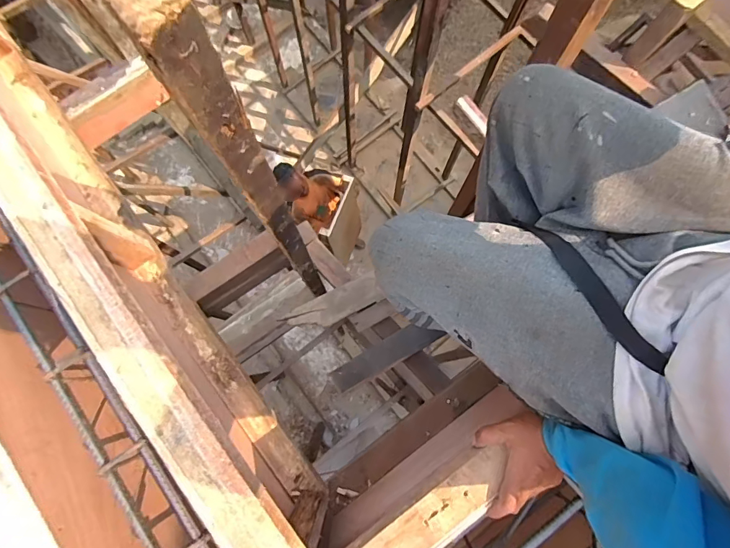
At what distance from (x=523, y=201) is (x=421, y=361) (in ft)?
1.547

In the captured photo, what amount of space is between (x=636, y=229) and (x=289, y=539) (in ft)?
1.829

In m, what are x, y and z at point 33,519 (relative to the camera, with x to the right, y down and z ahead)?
(-0.415, 0.307, 0.519)

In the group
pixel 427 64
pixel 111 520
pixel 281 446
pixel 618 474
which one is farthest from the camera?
pixel 427 64

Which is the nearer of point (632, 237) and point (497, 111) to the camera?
point (632, 237)

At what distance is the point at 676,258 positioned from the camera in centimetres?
42.6

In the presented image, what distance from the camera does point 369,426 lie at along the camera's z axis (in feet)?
8.783

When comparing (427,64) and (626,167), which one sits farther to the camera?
(427,64)

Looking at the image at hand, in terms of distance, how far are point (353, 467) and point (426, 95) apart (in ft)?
6.119

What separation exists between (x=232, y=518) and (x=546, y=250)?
513 mm

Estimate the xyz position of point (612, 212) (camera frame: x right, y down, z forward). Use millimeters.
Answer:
(285, -70, 476)

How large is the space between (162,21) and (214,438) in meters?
0.473

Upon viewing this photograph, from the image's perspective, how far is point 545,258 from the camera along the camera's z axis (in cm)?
50.3

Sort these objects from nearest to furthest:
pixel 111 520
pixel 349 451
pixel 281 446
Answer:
pixel 111 520 → pixel 281 446 → pixel 349 451

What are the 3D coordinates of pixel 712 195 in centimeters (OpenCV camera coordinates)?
(36.3, -8.2, 43.2)

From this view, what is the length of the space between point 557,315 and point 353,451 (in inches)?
81.04

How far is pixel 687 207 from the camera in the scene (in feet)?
1.464

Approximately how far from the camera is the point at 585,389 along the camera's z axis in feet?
1.441

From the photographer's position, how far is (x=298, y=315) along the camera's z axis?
92.4cm

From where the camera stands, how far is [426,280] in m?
0.502

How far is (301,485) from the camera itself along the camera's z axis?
774 millimetres

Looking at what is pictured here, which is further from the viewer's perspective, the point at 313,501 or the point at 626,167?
the point at 313,501

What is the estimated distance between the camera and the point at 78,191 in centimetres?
87.2
